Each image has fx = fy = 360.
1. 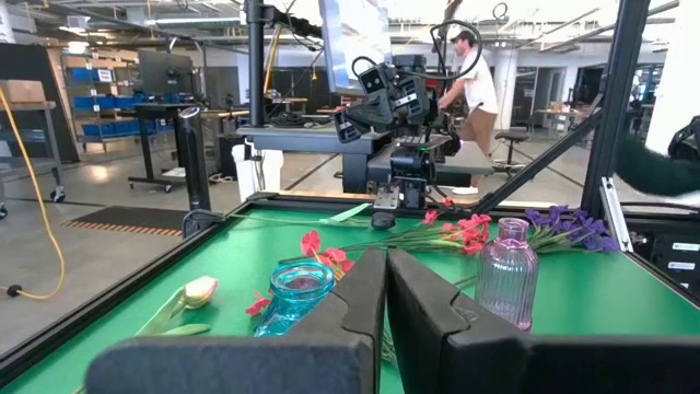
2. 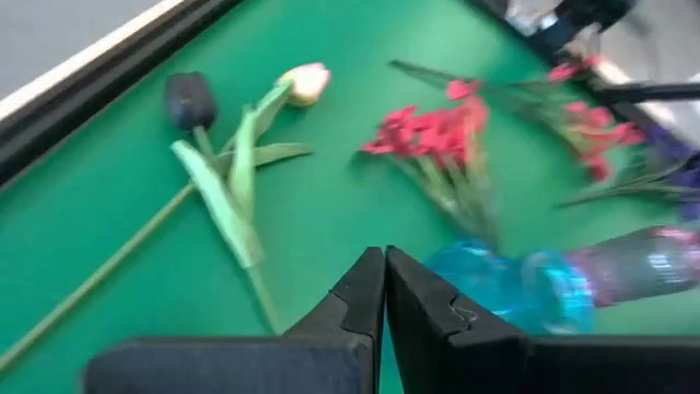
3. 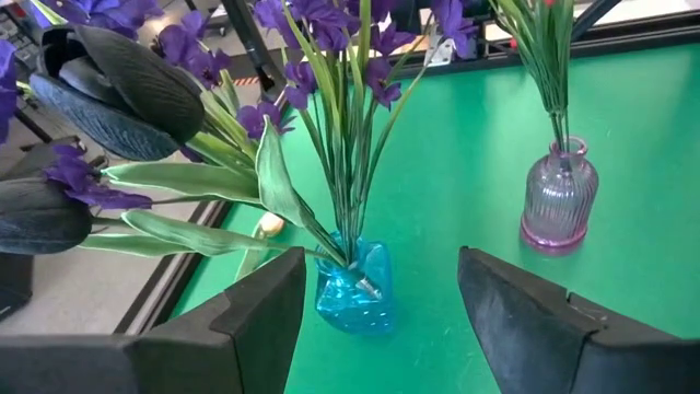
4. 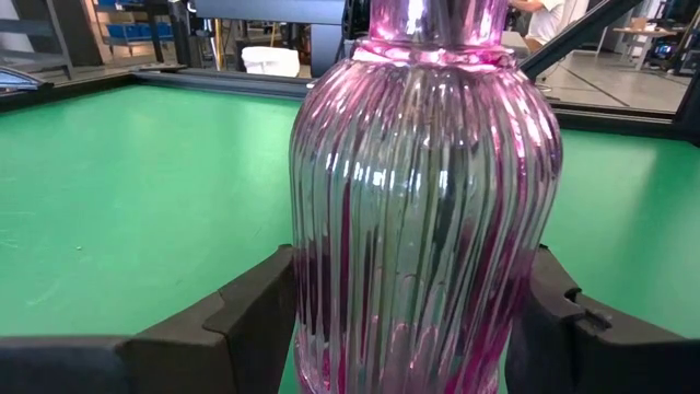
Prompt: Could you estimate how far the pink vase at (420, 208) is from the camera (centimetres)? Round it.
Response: 7

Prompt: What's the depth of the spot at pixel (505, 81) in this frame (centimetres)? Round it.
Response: 7

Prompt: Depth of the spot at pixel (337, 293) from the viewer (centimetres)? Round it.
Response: 8

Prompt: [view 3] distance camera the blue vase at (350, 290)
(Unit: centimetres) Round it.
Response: 30

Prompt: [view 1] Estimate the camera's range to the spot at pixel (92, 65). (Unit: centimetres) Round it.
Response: 475

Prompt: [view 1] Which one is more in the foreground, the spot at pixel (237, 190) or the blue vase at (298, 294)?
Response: blue vase at (298, 294)

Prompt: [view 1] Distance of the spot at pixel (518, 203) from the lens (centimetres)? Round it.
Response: 82

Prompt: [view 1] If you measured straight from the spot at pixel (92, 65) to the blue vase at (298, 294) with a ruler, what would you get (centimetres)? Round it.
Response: 601

